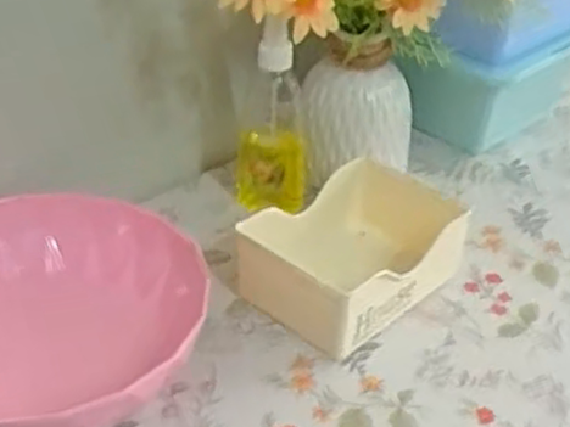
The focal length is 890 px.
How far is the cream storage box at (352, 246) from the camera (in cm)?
69.7
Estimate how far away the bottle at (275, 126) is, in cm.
77.4
